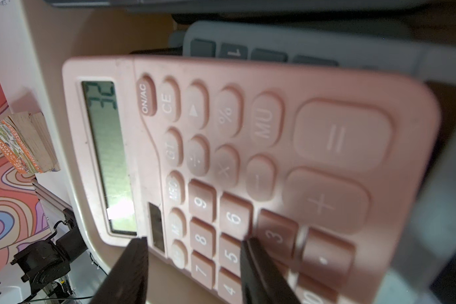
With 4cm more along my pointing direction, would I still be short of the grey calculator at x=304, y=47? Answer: No.
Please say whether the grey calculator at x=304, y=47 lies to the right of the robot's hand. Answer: Yes.
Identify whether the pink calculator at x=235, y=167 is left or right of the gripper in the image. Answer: Right, no doubt.
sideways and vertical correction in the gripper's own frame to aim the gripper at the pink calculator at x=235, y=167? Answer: You'd move 15mm right and 32mm up.
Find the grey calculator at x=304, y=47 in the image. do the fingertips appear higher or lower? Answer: In the image, the fingertips appear lower than the grey calculator at x=304, y=47.
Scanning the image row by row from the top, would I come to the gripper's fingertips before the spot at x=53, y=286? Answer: Yes.
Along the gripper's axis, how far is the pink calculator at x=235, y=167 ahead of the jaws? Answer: Something like 13mm.
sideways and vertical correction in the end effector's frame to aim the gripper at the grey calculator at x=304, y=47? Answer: The gripper should go 38mm right and 75mm up.
